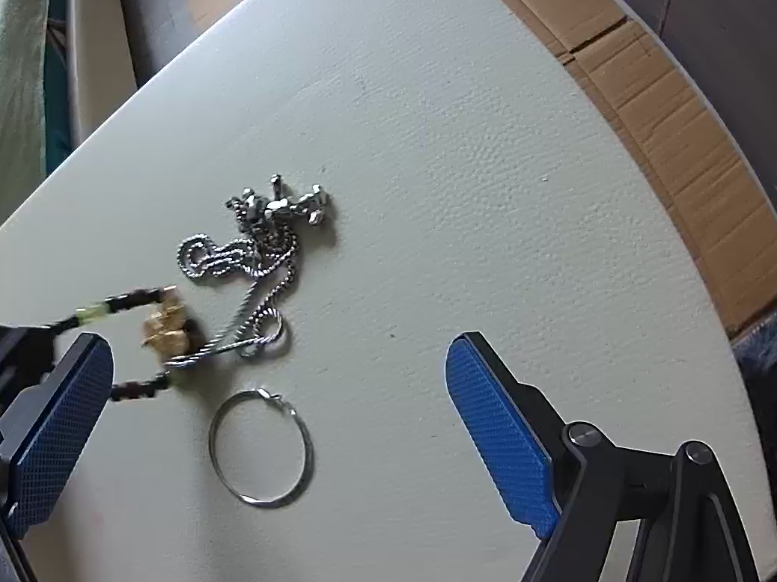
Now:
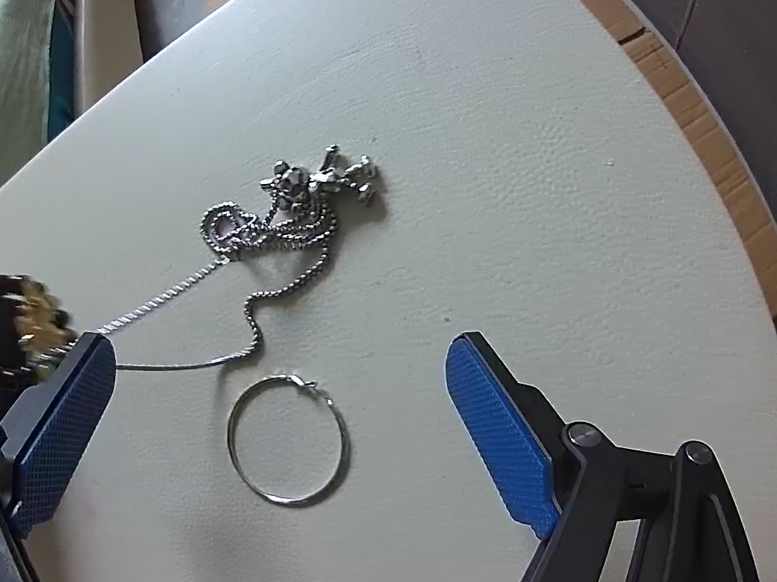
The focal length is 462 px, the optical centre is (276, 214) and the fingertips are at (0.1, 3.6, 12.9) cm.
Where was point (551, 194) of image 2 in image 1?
[487, 214]
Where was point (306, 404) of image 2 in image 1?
[273, 415]
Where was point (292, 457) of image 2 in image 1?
[264, 463]
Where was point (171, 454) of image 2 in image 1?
[162, 463]
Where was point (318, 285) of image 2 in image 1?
[278, 307]
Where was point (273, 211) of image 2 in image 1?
[240, 239]
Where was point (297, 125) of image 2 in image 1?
[261, 157]
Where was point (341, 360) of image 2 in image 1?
[301, 375]
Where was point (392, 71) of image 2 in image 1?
[343, 103]
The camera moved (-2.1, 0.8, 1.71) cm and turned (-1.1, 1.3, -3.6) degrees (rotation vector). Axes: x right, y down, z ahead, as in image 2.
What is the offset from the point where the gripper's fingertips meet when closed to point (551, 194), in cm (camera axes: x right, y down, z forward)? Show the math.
Match in image 1: (487, 214)
Lens distortion: too large to triangulate
Depth by eye ≈ 13.2 cm
Right of the camera ≈ 9.0 cm
Down from the camera ≈ -0.7 cm
Offset = (right, down, depth) - fingertips = (9.0, -0.7, 13.2) - (0.1, 3.6, 12.9) = (8.9, -4.3, 0.3) cm
Between the fingers? no
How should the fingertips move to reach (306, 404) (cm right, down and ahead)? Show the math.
Match in image 1: (273, 415)
Lens distortion: small
Without the rotation = (273, 415) rotated by (1.1, -1.3, 3.6) degrees = (250, 404)
Disparity in x = 250 - 306 = -56 px
Pixels from centre = 250 - 276 = -26 px
Depth = (focal length · move right - pixels from centre · move ahead) / disparity = (462 · (-2.1) - (-26) · 1.71) / (-56) = (-970.2 - (-44.46)) / (-56) = -925.74 / (-56) = 16.5 cm
Right of the camera ≈ 1.1 cm
Down from the camera ≈ 7.2 cm
Offset = (right, down, depth) - fingertips = (1.1, 7.2, 16.5) - (0.1, 3.6, 12.9) = (1.0, 3.6, 3.6) cm
Between the fingers? no
